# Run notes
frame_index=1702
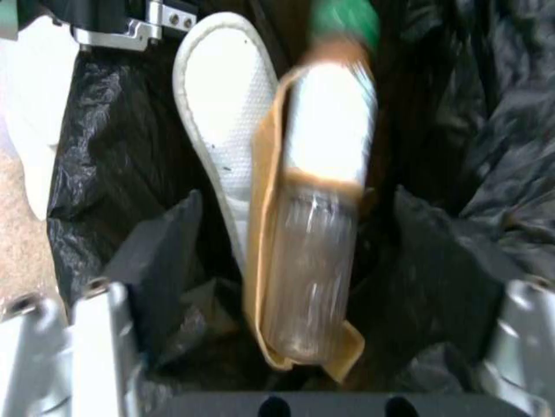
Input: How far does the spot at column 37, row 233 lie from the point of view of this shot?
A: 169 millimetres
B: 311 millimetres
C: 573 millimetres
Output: C
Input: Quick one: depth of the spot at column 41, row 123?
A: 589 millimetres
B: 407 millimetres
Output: A
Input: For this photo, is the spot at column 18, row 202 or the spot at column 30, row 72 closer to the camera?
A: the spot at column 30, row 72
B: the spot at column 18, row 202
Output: A
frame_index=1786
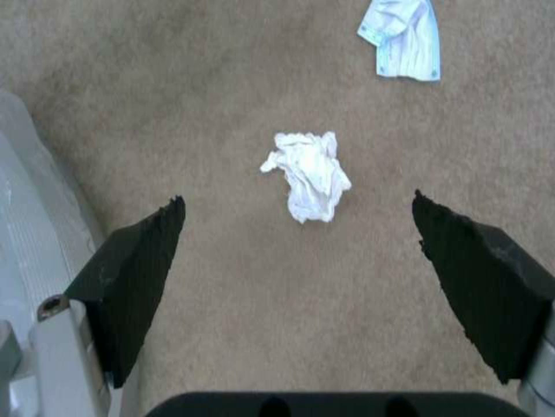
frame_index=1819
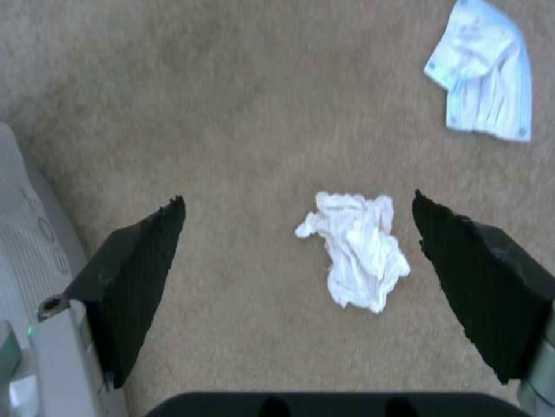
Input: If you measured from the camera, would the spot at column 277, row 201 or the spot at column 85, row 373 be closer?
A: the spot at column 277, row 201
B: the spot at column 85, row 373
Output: B
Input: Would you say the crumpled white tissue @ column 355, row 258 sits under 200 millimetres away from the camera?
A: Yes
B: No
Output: B
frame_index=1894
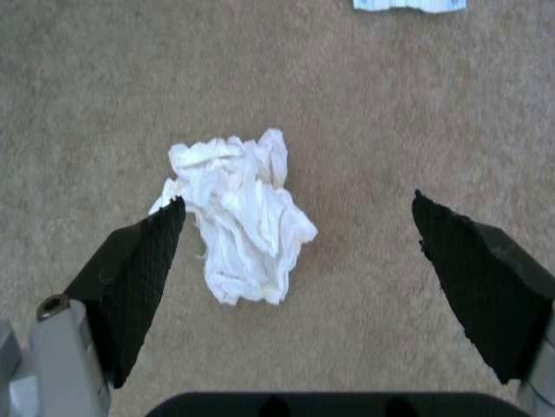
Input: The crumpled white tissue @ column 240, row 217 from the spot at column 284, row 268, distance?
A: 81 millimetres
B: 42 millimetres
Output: B
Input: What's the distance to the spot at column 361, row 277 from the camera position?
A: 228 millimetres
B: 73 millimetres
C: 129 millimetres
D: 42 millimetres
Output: A
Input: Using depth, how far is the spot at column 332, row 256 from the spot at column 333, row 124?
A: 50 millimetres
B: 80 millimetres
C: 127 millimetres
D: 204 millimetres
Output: B
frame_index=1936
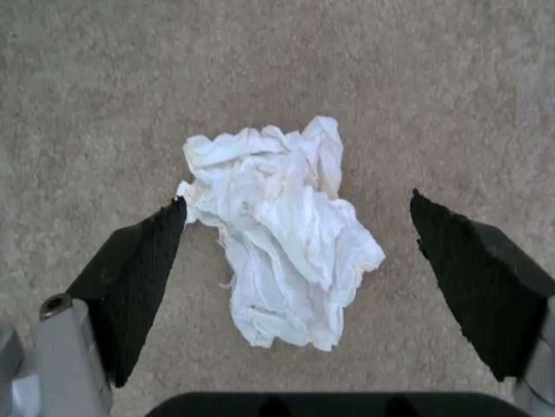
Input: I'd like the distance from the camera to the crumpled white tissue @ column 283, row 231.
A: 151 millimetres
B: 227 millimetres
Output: A
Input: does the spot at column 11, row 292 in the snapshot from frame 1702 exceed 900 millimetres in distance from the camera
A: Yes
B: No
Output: B
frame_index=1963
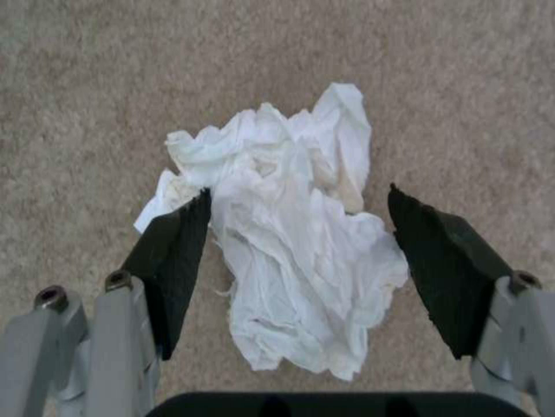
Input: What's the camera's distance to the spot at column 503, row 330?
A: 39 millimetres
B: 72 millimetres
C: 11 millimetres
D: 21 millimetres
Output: B
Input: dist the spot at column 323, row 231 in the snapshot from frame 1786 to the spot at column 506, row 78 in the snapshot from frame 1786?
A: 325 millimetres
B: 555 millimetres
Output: A
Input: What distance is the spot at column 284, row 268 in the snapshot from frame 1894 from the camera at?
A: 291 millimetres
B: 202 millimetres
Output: B
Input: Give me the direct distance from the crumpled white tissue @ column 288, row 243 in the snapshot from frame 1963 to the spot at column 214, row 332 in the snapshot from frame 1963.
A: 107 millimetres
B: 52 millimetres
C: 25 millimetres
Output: B
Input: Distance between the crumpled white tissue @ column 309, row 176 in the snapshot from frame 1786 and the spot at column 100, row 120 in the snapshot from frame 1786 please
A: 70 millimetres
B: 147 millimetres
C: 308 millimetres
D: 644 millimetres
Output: C
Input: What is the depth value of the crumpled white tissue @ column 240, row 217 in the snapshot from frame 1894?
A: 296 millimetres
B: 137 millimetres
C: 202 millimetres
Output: C
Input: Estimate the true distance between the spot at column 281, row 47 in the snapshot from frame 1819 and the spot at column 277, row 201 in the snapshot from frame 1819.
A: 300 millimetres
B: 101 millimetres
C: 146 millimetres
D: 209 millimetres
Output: C
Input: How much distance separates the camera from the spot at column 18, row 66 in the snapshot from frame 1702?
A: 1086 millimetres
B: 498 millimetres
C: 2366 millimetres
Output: B
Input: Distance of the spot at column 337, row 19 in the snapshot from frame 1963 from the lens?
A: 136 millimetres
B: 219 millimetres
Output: A
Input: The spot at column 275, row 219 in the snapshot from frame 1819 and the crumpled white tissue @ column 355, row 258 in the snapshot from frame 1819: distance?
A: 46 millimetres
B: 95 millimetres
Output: B
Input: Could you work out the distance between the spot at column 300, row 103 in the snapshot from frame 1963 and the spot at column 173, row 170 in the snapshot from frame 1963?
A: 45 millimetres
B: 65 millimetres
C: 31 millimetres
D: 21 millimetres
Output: B
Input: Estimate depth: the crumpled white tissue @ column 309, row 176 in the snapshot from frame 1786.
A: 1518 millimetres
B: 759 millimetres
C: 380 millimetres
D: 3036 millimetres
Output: C
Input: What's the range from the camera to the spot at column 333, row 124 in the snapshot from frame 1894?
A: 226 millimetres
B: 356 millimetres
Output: A
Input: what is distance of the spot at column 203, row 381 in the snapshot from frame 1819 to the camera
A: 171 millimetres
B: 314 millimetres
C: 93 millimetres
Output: B
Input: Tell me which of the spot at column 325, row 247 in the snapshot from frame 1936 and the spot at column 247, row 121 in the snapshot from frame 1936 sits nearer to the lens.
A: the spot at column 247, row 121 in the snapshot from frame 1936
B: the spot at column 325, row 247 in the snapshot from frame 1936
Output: B
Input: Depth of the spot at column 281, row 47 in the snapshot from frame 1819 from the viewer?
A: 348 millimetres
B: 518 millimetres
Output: A
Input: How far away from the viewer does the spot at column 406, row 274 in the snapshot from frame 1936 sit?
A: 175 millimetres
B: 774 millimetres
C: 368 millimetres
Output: A
